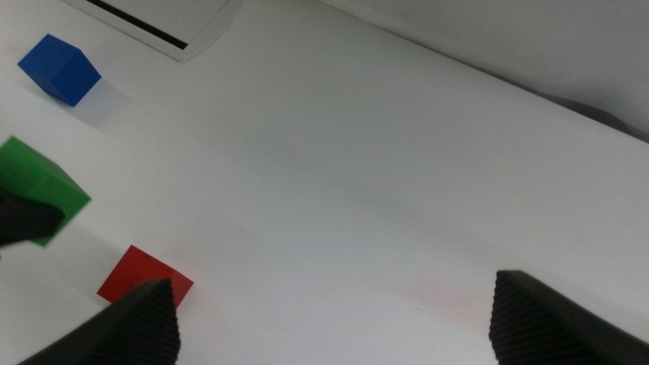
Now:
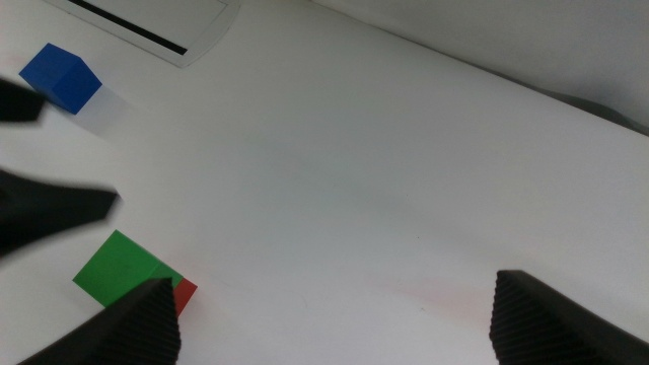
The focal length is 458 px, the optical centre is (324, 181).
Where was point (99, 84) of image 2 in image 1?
[99, 77]
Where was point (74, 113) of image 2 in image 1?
[73, 105]
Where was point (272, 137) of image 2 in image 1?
[272, 134]
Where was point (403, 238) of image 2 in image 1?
[401, 238]
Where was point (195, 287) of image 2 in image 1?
[191, 283]
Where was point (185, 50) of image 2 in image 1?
[185, 44]
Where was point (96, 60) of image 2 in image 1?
[96, 52]
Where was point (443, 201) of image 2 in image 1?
[442, 202]
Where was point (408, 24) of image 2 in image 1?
[410, 25]
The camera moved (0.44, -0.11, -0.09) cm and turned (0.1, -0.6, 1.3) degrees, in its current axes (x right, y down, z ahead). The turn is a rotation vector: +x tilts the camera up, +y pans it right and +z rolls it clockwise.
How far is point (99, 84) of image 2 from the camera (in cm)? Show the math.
Match in image 1: (99, 77)
Lens distortion: small
Without the rotation = (99, 77) rotated by (-0.1, 0.6, -1.3) degrees = (103, 83)
Shift in x = 103 - 99 = 4 px, too small to triangulate
Estimated depth ~ 54.3 cm
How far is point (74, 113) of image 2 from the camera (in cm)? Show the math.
Match in image 1: (73, 105)
Lens distortion: small
Without the rotation = (73, 105) rotated by (-0.1, 0.6, -1.3) degrees = (78, 112)
Shift in x = 78 - 74 = 4 px, too small to triangulate
Estimated depth ~ 52.9 cm
